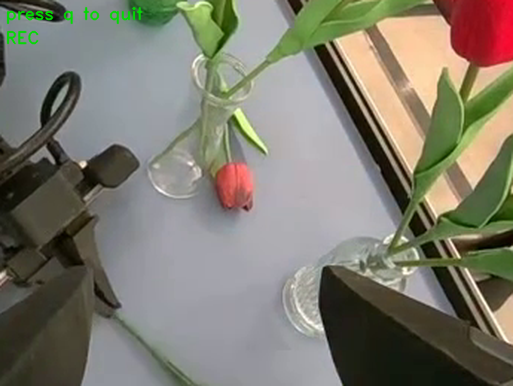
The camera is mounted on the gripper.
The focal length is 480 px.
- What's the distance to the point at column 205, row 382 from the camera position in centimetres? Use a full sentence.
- Measured from the camera, the point at column 205, row 382 is 38.1cm away.
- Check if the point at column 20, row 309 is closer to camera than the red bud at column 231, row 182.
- yes
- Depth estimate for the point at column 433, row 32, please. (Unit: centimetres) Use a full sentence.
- The point at column 433, row 32 is at a depth of 224.0cm.
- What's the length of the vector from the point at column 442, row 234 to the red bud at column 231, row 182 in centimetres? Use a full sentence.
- The distance separating the point at column 442, row 234 and the red bud at column 231, row 182 is roughly 21.4cm.
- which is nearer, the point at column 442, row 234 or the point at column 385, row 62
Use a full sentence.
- Out of the point at column 442, row 234 and the point at column 385, row 62, closest to the camera is the point at column 442, row 234.
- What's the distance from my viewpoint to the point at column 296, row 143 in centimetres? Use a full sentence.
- The distance from the camera to the point at column 296, row 143 is 53.2cm.
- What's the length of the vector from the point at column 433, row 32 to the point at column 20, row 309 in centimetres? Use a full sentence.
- distance from the point at column 433, row 32 to the point at column 20, row 309 is roughly 240.8cm
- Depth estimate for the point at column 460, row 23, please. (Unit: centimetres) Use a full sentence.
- The point at column 460, row 23 lies at roughly 19.5cm from the camera.
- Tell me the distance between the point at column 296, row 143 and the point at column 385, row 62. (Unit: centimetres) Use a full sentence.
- The distance of the point at column 296, row 143 from the point at column 385, row 62 is about 163.3cm.
